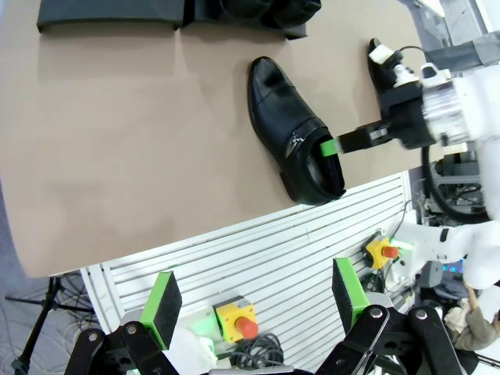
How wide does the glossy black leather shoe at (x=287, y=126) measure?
98 mm

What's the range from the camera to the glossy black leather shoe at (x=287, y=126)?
442 mm

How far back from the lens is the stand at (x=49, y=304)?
698 mm

